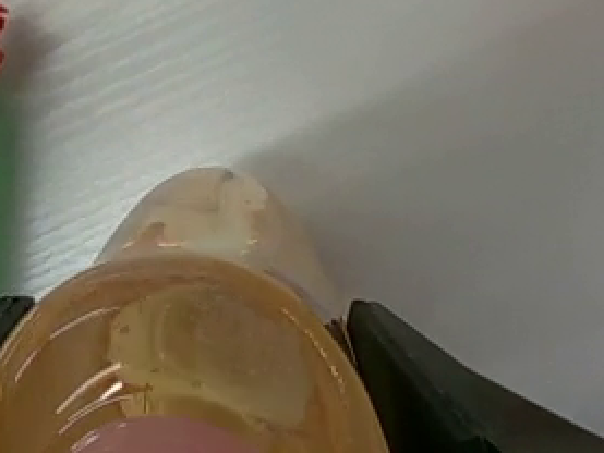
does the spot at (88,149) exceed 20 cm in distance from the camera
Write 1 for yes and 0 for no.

1

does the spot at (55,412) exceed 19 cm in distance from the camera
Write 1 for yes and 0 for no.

0

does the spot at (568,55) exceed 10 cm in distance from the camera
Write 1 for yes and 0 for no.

1

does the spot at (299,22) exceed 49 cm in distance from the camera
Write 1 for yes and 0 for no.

0

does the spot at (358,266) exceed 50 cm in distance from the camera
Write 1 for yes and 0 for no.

0

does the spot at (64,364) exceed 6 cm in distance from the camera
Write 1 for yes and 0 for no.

1

